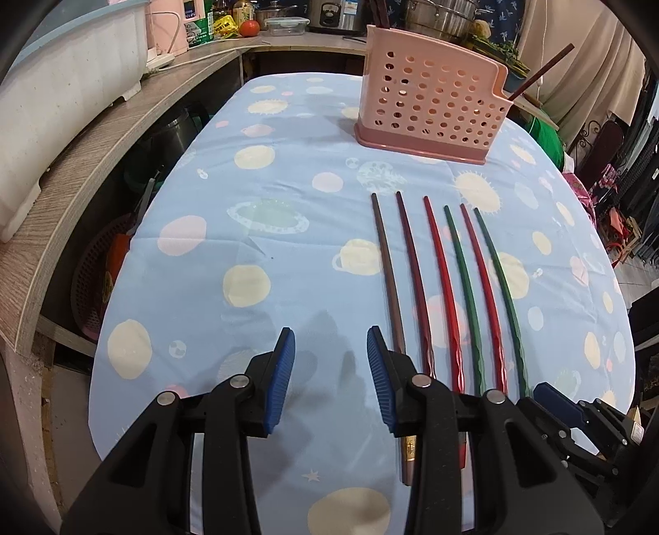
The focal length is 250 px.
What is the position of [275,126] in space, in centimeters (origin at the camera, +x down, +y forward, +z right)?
(-18.3, 28.9, -7.1)

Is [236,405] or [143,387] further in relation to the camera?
[143,387]

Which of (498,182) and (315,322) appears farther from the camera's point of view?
(498,182)

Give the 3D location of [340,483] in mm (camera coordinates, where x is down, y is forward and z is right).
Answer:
(133, 113, 7)

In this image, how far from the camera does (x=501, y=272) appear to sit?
7.70 inches

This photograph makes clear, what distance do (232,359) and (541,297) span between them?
28.2 cm

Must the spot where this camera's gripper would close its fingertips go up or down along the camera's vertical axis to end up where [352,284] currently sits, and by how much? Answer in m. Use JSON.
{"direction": "up", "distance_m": 0.022}

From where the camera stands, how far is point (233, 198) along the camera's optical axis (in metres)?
0.22

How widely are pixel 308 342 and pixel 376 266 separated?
0.08 meters

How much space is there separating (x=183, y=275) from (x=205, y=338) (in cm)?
5.7

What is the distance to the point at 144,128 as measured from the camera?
20.2cm

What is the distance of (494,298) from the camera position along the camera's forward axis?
185 mm

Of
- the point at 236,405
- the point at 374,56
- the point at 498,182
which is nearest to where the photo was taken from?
the point at 236,405

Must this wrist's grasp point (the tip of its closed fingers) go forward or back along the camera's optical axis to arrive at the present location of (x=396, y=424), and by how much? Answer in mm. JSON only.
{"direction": "back", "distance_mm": 65}

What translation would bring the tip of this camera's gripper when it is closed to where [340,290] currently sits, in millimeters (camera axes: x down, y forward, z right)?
(-18, 50, 8)

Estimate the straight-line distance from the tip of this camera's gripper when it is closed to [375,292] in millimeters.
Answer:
63

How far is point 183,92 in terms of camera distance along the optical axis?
0.827 ft

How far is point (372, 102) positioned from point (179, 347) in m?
0.29

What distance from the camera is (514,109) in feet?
2.10

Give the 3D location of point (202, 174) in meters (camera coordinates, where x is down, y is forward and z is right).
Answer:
(-0.100, 0.234, -0.137)

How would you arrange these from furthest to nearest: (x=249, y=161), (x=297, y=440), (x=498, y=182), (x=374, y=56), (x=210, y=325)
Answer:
(x=498, y=182) → (x=249, y=161) → (x=374, y=56) → (x=210, y=325) → (x=297, y=440)

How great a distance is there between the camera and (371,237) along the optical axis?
20.6 cm

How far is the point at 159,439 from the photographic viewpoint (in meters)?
0.05

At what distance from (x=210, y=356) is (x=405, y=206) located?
206 millimetres

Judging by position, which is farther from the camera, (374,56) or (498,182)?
(498,182)

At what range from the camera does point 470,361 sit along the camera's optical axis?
0.16 m

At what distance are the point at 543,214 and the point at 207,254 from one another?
0.40 metres
